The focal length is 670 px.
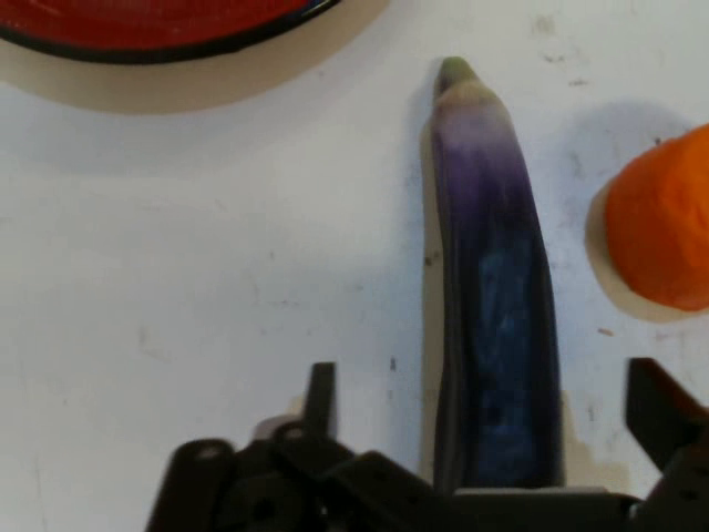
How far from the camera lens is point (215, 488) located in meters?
0.113

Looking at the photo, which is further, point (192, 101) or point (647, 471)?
point (192, 101)

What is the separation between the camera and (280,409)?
0.815ft

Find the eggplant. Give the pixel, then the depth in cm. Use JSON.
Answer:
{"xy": [492, 300], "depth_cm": 21.7}

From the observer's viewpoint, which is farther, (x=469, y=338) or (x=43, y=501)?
(x=43, y=501)

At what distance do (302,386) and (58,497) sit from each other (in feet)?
0.325

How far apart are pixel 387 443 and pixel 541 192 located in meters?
0.110

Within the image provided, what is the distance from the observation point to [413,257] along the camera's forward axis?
0.830 ft

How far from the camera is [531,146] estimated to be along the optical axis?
256 mm

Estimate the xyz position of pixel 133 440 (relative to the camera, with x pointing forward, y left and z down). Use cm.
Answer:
(25.1, 8.2, 6.5)

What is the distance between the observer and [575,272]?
0.248 meters

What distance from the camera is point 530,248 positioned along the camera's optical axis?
0.731 ft

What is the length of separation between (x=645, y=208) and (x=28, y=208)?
0.226 metres

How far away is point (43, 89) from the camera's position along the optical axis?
272 mm

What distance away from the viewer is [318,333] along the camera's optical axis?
0.825 feet

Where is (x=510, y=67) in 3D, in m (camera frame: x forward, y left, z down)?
(0.261, -0.060, -0.077)
